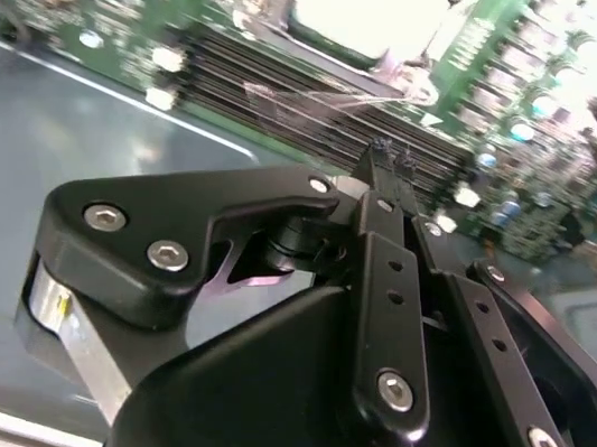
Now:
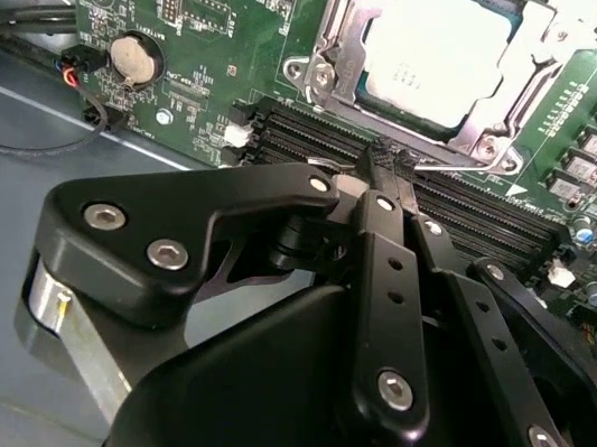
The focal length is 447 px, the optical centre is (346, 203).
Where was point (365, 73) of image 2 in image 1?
[294, 1]
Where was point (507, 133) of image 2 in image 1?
[424, 66]
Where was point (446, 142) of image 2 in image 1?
[370, 73]
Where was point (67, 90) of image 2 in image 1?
out of view
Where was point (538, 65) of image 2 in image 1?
[451, 2]
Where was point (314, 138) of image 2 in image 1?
[246, 66]
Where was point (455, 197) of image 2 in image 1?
[380, 127]
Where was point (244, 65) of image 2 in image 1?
out of view
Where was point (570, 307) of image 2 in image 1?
[476, 227]
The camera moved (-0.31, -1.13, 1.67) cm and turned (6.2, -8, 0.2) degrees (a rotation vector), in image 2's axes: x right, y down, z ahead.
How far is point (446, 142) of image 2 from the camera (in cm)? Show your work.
Same point in image 1: (370, 73)
Lens distortion: small
Corrected for the turn = (370, 73) rotated by (-6.2, 8, -0.2) degrees = (432, 122)
Parallax in y = 122 − 142 = -20 px
Pixels from centre = 122 − 203 = -81 px
Depth = (focal length × move down − pixels from centre × move ahead) ÷ parallax = (447 × (-1.13) − (-81) × 1.67) ÷ (-20) = (-505.11 − (-135.27)) ÷ (-20) = -369.84 ÷ (-20) = 18.5 cm
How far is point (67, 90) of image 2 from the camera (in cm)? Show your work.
Same point in image 1: out of view, so can't triangulate
Depth by eye ≈ 22.1 cm
